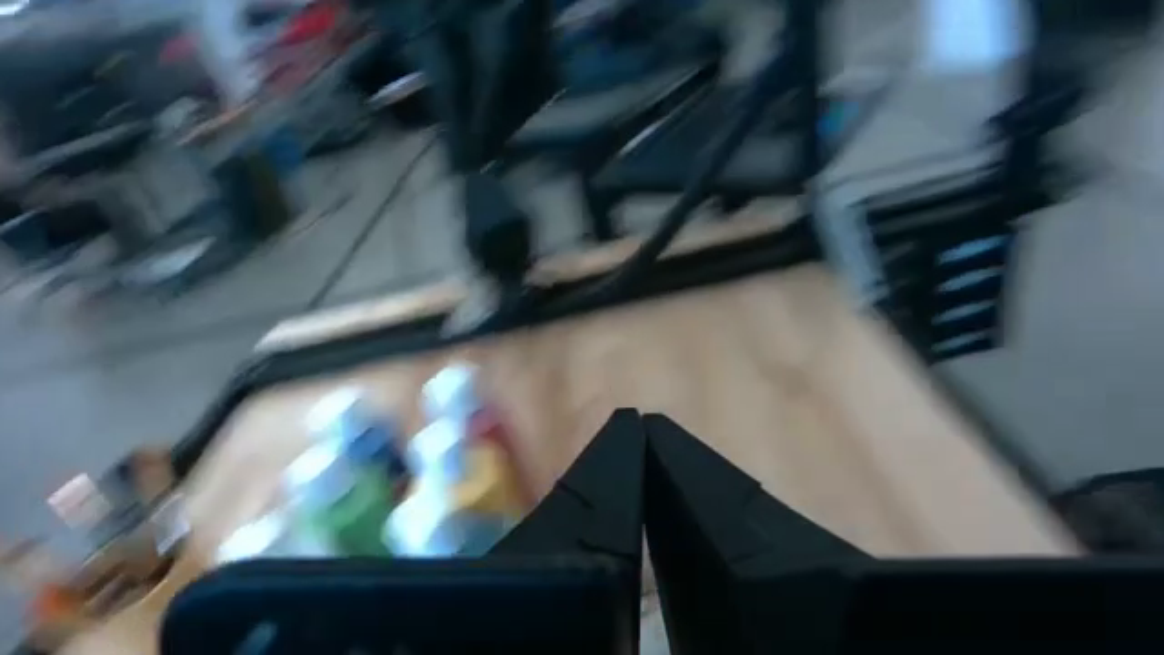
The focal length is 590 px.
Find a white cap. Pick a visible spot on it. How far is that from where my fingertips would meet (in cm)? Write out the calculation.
Where the fingertips would meet: pixel (641, 436), depth ≈ 11.0 cm
White cap: pixel (321, 475), depth ≈ 30.5 cm
Forward = object depth - fingertip depth = 30.5 - 11.0 = 19.5 cm
Right of the fingertips ≈ -14.9 cm
Down from the fingertips ≈ 5.5 cm
Distance = √(forward² + right² + down²) = √(19.5² + (-14.9)² + 5.5²) = 25.1 cm
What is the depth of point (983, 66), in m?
2.63
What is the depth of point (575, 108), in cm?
101.3
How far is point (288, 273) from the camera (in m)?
3.63
